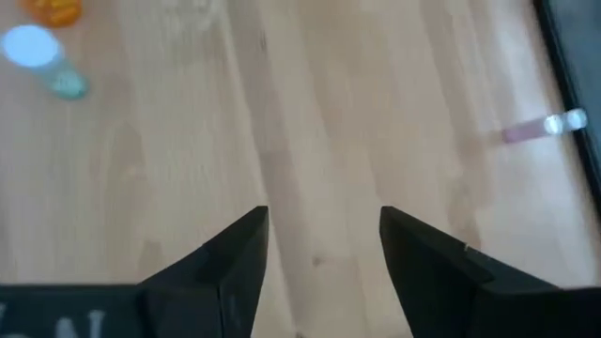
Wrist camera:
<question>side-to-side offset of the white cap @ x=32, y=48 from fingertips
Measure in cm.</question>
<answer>left by 17.2 centimetres</answer>
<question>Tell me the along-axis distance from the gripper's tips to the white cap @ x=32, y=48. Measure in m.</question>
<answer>about 0.099 metres</answer>
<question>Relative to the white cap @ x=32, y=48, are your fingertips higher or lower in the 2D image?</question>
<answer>lower</answer>
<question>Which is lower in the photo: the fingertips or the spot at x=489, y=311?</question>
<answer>the spot at x=489, y=311</answer>
